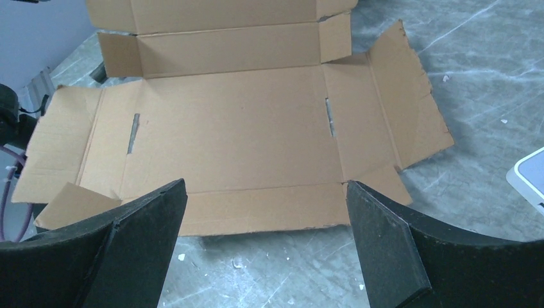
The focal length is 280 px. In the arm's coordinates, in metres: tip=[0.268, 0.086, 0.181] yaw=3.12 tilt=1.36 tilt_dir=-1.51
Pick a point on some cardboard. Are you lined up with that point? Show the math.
Cardboard: at (267, 135)
Going straight down, the gripper lands at: (329, 241)
Gap right in the picture ≈ -0.068 m
Gap up in the picture ≈ 0.137 m
Picture right, in the arm's axes = (cos(yaw), sin(yaw)) = (cos(3.12), sin(3.12)) = (-1.000, 0.022)
Picture up, in the arm's axes = (-sin(yaw), cos(yaw)) = (-0.022, -1.000)
Move = gap right × picture right + gap up × picture up = -0.068 × (-1.000, 0.022) + 0.137 × (-0.022, -1.000) = (0.065, -0.138) m
New position = tip + move = (0.268, 0.086) + (0.065, -0.138) = (0.333, -0.052) m
Distance to move = √(0.065² + (-0.138)²) = 0.153 m
Lined up (within 0.02 m)? 0.153 ≥ 0.02, so no
